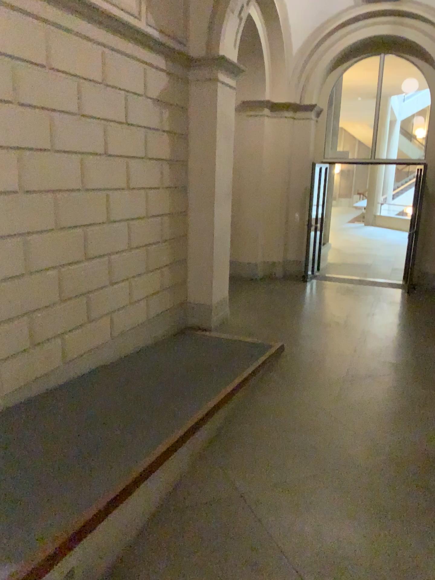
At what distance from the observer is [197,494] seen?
2.91 m

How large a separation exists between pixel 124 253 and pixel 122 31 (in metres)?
1.93

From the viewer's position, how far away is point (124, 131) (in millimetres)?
4348

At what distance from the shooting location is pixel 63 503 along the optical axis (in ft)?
7.57

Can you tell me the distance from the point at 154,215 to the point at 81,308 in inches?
56.0

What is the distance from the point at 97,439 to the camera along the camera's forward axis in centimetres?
296

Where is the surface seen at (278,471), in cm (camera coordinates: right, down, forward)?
(40, 120, 317)

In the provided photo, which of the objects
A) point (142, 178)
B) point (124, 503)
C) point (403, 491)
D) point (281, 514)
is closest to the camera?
point (124, 503)

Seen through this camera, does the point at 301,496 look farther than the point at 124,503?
Yes

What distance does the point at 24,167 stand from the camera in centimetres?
324

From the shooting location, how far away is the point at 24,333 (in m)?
3.43

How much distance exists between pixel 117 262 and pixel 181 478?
2129 mm

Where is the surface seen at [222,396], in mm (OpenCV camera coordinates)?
(29, 864, 3855)

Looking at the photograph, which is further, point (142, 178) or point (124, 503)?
point (142, 178)

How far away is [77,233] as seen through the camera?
384cm

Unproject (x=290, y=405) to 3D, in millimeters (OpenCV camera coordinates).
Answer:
(603, 988, 4066)

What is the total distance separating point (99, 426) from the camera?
3150 mm

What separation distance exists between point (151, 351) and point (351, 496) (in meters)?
2.47

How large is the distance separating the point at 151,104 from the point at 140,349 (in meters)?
2.44

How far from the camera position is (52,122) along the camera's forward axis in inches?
136

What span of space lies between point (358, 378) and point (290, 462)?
1.61 meters

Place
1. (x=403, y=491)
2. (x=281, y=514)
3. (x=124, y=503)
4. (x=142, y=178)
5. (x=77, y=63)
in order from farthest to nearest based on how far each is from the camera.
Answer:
1. (x=142, y=178)
2. (x=77, y=63)
3. (x=403, y=491)
4. (x=281, y=514)
5. (x=124, y=503)
